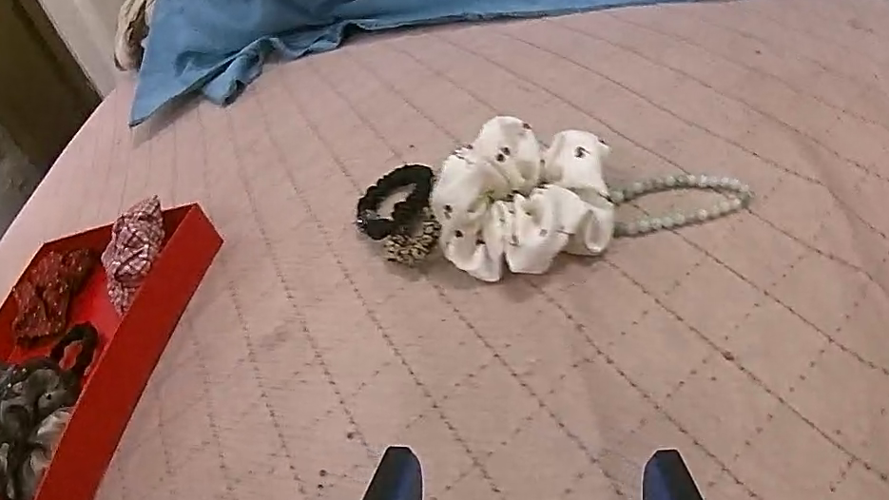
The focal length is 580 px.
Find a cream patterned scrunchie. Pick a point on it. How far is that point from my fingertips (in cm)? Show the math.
Where the fingertips would meet: at (535, 470), depth ~ 12.9 cm
Cream patterned scrunchie: at (511, 201), depth ~ 25.9 cm
Ahead = object depth - fingertip depth = 25.9 - 12.9 = 13.0 cm
Right of the fingertips ~ -1.0 cm
Down from the fingertips ~ -8.5 cm
Total distance = sqrt(ahead**2 + right**2 + down**2) = sqrt(13.0**2 + (-1.0)**2 + (-8.5)**2) = 15.6 cm
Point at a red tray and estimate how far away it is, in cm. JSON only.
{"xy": [136, 337], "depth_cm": 28.0}
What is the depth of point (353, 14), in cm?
53.4
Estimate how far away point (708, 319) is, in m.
0.224
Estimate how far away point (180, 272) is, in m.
0.316
